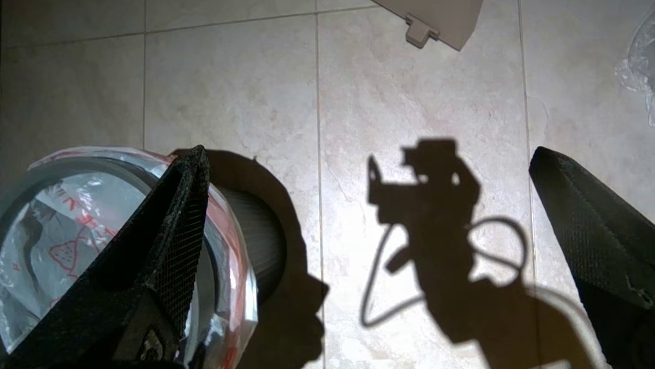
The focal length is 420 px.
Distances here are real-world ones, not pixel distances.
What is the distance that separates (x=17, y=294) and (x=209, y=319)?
0.222 meters

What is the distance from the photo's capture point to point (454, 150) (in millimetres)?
600

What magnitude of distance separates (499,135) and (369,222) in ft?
0.749

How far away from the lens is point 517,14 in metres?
0.587

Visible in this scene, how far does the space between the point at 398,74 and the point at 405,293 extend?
1.077ft

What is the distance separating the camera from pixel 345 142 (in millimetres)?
638

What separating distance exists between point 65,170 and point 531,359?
61.8cm

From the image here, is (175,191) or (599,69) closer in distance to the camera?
(175,191)

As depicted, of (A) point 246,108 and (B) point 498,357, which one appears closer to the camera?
(B) point 498,357

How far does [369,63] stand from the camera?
0.635m

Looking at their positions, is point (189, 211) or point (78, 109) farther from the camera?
point (78, 109)

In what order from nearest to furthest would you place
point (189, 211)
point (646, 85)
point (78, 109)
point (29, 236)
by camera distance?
point (189, 211)
point (29, 236)
point (646, 85)
point (78, 109)

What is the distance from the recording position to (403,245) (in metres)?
0.611

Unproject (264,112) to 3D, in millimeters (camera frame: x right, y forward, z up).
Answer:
(-102, 673, 117)

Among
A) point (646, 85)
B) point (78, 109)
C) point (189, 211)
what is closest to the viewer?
point (189, 211)

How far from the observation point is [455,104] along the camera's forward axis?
0.602 metres

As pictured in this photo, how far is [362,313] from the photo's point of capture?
622 millimetres

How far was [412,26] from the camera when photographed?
23.37 inches

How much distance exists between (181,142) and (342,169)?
0.941ft

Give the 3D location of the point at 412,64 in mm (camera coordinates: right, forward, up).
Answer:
(129, 619, 182)

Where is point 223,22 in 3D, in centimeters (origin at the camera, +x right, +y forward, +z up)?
(-17.6, 69.8, 27.3)

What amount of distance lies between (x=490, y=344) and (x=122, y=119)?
702mm

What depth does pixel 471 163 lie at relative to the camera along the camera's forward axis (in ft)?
1.948
